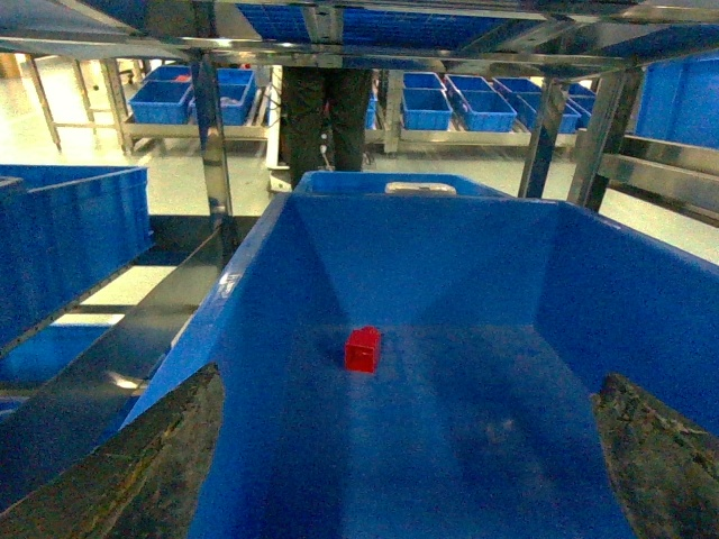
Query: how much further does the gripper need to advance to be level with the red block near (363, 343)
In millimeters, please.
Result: In the pointing direction, the distance still to close between the jaws and the red block near (363, 343) is 305 mm.
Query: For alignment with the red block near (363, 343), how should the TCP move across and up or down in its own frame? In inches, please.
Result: To center the red block near (363, 343) on the tool axis, the gripper moves 0.7 in left and 9.1 in down.
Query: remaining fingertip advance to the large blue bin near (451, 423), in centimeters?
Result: The along-axis distance from the fingertips to the large blue bin near (451, 423) works out to 21.7 cm.
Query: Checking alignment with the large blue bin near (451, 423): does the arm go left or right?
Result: In the photo, the large blue bin near (451, 423) is found to the right of the gripper.
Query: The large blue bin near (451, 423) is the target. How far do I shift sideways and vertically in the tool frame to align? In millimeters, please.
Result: To line the gripper up with the large blue bin near (451, 423) in its own frame, it should move 67 mm right and 256 mm down.
